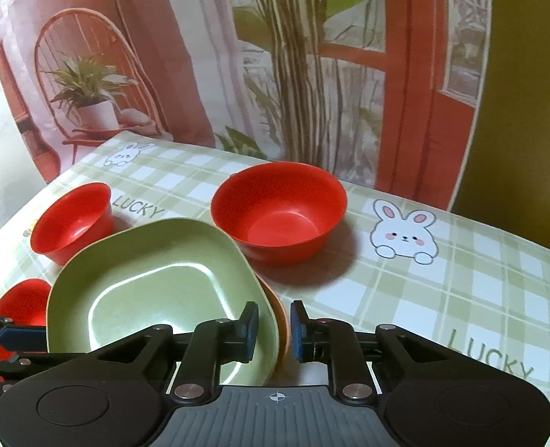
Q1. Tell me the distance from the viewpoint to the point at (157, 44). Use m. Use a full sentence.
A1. From the lens, the point at (157, 44) is about 0.36 meters away.

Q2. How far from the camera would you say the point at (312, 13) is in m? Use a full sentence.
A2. The camera is separated from the point at (312, 13) by 0.25 meters.

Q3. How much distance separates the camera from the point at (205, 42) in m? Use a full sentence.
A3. Looking through the camera, the point at (205, 42) is about 0.34 meters away.

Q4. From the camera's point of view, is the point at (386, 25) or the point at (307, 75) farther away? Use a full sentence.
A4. In terms of distance to the camera, between the point at (307, 75) and the point at (386, 25) the larger belongs to the point at (307, 75).

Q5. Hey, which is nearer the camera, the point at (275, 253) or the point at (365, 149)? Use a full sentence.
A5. Measured from the camera, the closer of the point at (275, 253) and the point at (365, 149) is the point at (275, 253).

